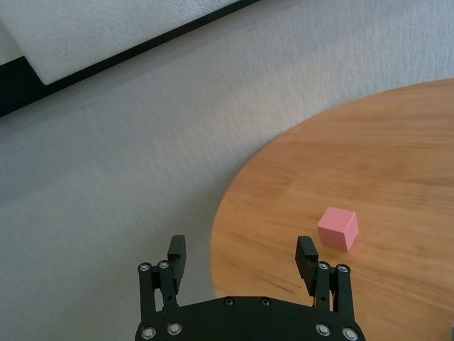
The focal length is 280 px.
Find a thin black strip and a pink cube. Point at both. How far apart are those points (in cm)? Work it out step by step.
Thin black strip: pixel (21, 87), depth ≈ 37.1 cm
Pink cube: pixel (338, 224), depth ≈ 28.6 cm
Offset across the image ≈ 42.5 cm
Depth offset = 37.1 - 28.6 = 8.5 cm
Distance = sqrt(offset across the image^2 + depth offset^2) = sqrt(42.5^2 + 8.5^2) = 43.3 cm
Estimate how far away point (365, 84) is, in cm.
59.4
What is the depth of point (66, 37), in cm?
36.0
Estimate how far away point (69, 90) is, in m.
0.413
